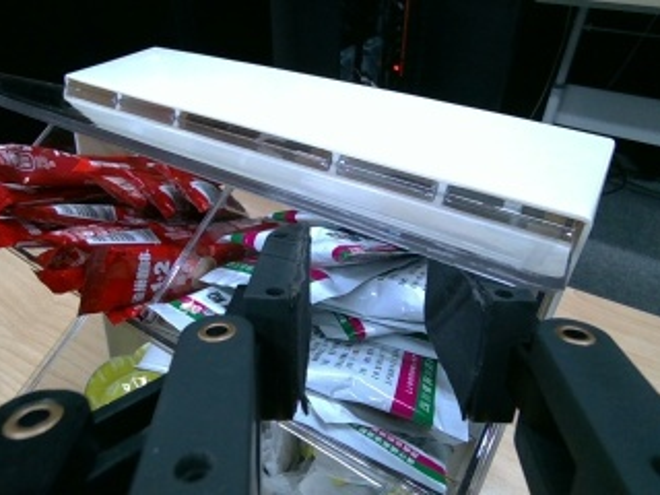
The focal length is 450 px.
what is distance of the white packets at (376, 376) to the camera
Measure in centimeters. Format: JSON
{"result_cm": 15.0}
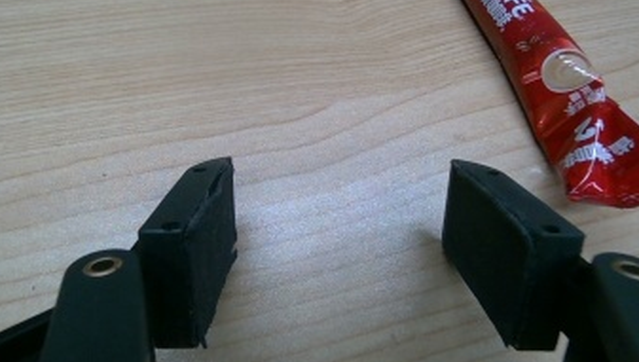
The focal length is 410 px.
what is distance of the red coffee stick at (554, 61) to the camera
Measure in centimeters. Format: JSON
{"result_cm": 12.7}
